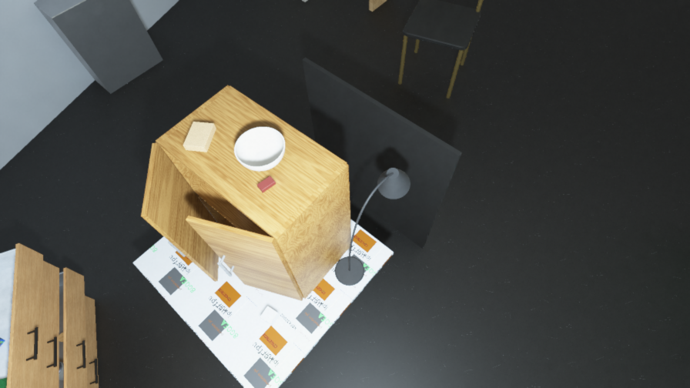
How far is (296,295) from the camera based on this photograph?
1.42 meters

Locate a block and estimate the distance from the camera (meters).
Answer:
[269,316], 1.422 meters

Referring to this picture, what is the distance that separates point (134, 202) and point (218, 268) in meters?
1.25

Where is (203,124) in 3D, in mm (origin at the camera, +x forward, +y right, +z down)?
(1141, -427, -210)

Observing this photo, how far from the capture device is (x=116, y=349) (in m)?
2.00

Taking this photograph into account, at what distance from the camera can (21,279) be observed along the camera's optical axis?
57.92 inches

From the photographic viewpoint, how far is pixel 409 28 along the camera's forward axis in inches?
99.27

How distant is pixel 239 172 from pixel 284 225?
0.724ft

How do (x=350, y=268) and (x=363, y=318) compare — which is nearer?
(x=350, y=268)

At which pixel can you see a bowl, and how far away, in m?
(259, 148), 1.112 m

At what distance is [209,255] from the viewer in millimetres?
1475

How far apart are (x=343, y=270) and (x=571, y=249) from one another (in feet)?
4.88

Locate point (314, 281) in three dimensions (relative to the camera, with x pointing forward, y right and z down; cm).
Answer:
(146.3, -11.8, 33.8)

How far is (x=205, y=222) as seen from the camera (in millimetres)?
1003

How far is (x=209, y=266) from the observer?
145.9 cm

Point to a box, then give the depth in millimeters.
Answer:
(199, 136), 1118 millimeters

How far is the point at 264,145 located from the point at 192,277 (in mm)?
764

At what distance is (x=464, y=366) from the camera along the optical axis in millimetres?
1911

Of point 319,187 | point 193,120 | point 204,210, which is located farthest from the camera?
point 204,210

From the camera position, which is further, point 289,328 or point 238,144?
point 289,328
